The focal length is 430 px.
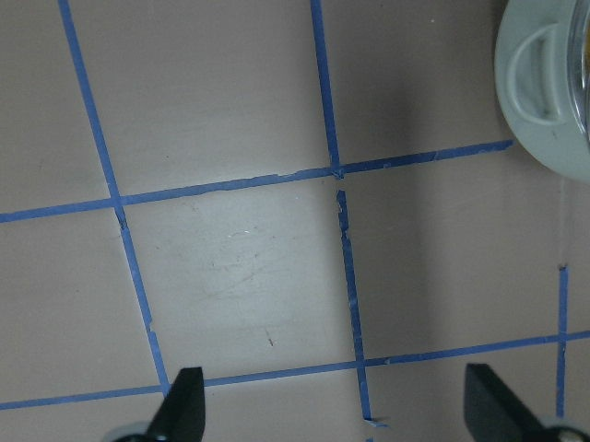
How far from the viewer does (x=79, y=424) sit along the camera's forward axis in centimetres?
53.8

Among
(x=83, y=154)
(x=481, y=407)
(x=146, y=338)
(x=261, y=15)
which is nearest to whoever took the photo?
(x=481, y=407)

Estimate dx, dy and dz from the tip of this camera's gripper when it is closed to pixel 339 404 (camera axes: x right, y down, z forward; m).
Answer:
(0.040, 0.168, 0.370)

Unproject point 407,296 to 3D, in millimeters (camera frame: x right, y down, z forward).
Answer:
(126, 84, 490)

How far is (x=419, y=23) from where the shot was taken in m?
0.41

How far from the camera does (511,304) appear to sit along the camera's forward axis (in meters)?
0.49

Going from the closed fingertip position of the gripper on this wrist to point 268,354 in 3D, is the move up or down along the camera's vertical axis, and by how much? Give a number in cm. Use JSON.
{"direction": "down", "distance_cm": 10.1}

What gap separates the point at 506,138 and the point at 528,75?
0.13 m

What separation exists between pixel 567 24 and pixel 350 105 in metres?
0.19

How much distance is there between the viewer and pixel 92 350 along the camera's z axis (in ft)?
1.67

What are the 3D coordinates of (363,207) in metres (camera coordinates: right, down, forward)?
(0.071, -0.016, 0.461)

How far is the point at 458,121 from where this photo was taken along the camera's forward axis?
43.5 centimetres

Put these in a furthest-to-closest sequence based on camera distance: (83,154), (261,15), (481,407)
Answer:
(83,154)
(261,15)
(481,407)

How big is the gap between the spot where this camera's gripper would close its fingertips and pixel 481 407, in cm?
5.3

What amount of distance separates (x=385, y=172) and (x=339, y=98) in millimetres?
91

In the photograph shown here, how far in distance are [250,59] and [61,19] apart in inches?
7.27

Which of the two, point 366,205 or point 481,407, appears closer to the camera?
point 481,407

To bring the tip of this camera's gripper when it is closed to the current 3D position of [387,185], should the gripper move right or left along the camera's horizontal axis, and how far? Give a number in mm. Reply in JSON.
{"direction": "right", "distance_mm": 83}

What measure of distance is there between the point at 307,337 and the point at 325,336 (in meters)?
0.02

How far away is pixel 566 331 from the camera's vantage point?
502 mm

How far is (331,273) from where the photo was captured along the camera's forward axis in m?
0.48

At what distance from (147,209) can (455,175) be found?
1.084 feet

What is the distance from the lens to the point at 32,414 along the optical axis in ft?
1.75

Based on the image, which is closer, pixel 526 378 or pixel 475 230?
pixel 475 230

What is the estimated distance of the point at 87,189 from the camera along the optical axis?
0.46 m

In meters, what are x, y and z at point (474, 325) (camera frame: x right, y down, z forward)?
(0.207, 0.120, 0.500)

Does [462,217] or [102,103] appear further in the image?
[462,217]
